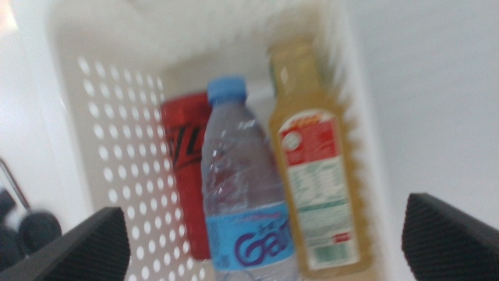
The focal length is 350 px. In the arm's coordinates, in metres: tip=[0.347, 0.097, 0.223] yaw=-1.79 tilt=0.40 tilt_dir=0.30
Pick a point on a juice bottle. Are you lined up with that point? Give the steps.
Juice bottle: pixel (316, 183)
Going straight down, the gripper lands at: (296, 177)
Offset right in the picture ≈ 0.014 m
Offset up in the picture ≈ -0.004 m
Picture right, in the arm's axes = (cos(yaw), sin(yaw)) = (cos(-1.79), sin(-1.79)) = (-0.217, -0.976)
Picture up, in the arm's axes = (-sin(yaw), cos(yaw)) = (0.976, -0.217)
Move = offset right × picture right + offset up × picture up = 0.014 × (-0.217, -0.976) + (-0.004) × (0.976, -0.217) = (-0.007, -0.013) m
New position = tip + move = (0.347, 0.097) + (-0.007, -0.013) = (0.340, 0.084) m
Length of the move = √((-0.007)² + (-0.013)²) = 0.015 m
Lined up (within 0.02 m)? 0.015 < 0.02, so yes
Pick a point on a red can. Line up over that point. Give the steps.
Red can: pixel (184, 148)
Going straight down, the gripper lands at: (296, 177)
Offset right in the picture ≈ -0.100 m
Offset up in the picture ≈ 0.022 m
Picture right, in the arm's axes = (cos(yaw), sin(yaw)) = (cos(-1.79), sin(-1.79)) = (-0.217, -0.976)
Picture up, in the arm's axes = (-sin(yaw), cos(yaw)) = (0.976, -0.217)
Move = offset right × picture right + offset up × picture up = -0.100 × (-0.217, -0.976) + 0.022 × (0.976, -0.217) = (0.043, 0.093) m
New position = tip + move = (0.347, 0.097) + (0.043, 0.093) = (0.390, 0.190) m
Length of the move = √(0.043² + 0.093²) = 0.102 m
Lined up before the move (within 0.02 m)? 0.102 ≥ 0.02, so no
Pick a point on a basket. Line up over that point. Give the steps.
Basket: pixel (93, 101)
Going straight down, the gripper lands at: (296, 177)
Offset right in the picture ≈ -0.137 m
Offset up in the picture ≈ 0.060 m
Picture right, in the arm's axes = (cos(yaw), sin(yaw)) = (cos(-1.79), sin(-1.79)) = (-0.217, -0.976)
Picture up, in the arm's axes = (-sin(yaw), cos(yaw)) = (0.976, -0.217)
Move = offset right × picture right + offset up × picture up = -0.137 × (-0.217, -0.976) + 0.060 × (0.976, -0.217) = (0.088, 0.121) m
New position = tip + move = (0.347, 0.097) + (0.088, 0.121) = (0.435, 0.218) m
Length of the move = √(0.088² + 0.121²) = 0.150 m
Lined up before the move (within 0.02 m)? 0.150 ≥ 0.02, so no
